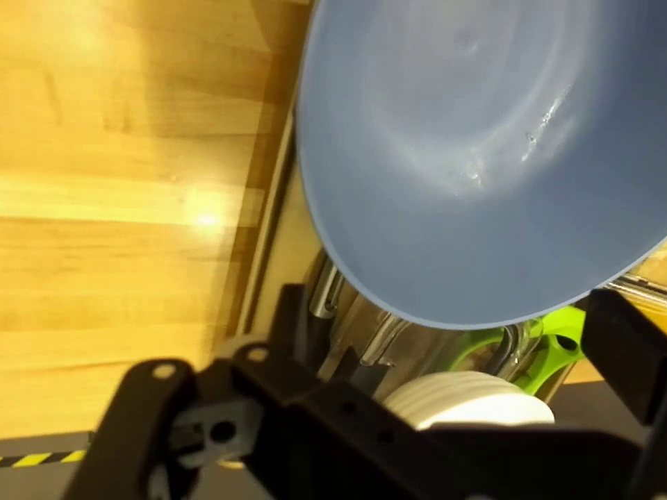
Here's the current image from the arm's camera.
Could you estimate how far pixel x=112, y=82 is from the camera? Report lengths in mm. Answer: 265 mm
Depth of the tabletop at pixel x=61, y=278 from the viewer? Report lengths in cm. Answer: 31.9 cm
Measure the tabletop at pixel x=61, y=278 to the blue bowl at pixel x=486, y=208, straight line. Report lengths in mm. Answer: 277 mm
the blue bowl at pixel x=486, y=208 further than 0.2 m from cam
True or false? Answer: true
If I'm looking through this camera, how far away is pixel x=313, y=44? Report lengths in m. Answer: 0.171 m
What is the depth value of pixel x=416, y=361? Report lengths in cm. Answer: 46.3 cm
